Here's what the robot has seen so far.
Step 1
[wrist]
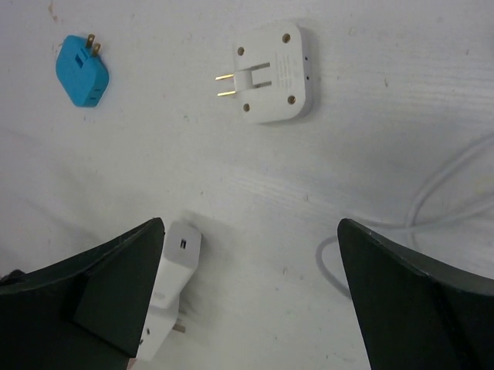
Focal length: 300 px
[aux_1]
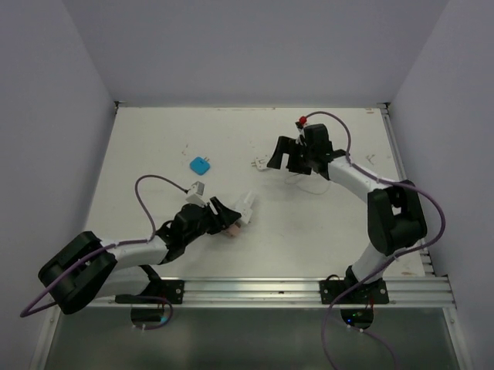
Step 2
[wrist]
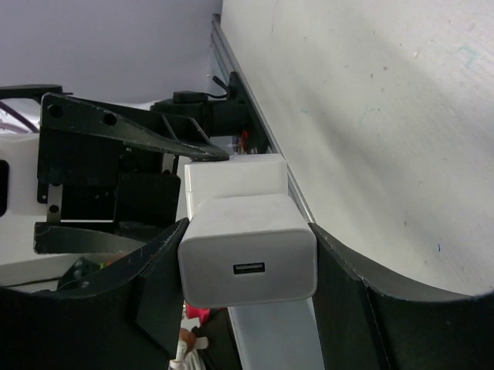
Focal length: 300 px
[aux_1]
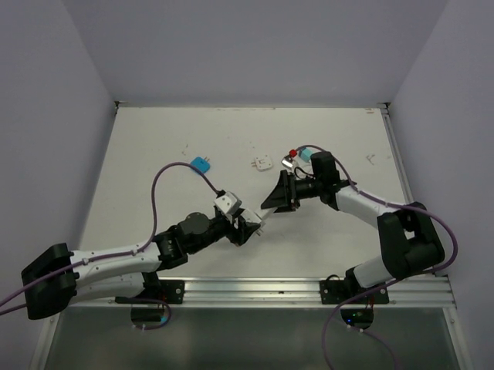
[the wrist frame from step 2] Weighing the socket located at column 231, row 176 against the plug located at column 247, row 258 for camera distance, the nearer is the plug.
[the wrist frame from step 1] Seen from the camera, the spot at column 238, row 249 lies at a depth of 0.272 metres.
